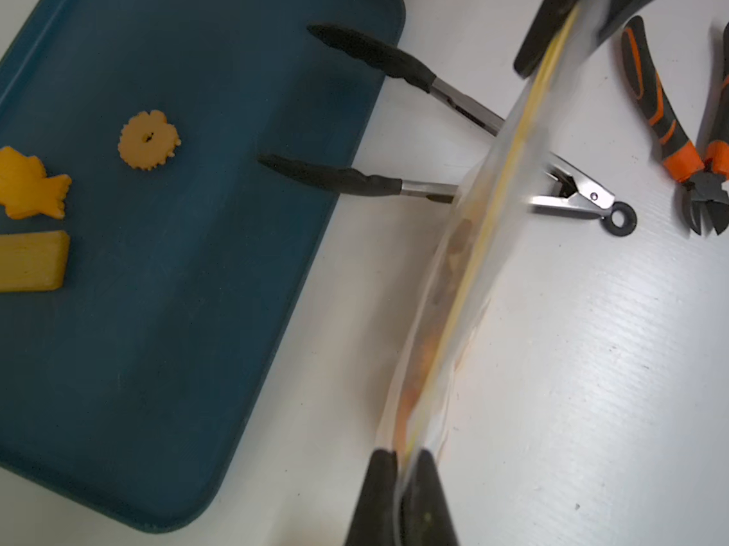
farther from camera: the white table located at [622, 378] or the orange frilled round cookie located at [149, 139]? the orange frilled round cookie
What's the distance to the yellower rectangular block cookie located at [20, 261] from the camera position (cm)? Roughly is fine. 30 centimeters
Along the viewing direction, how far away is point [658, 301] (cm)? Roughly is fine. 27 centimeters
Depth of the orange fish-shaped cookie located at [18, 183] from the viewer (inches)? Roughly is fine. 12 inches
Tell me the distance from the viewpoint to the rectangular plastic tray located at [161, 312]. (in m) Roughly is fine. 0.30 meters
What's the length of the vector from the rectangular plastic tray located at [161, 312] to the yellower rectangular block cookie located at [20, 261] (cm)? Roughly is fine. 10 centimeters
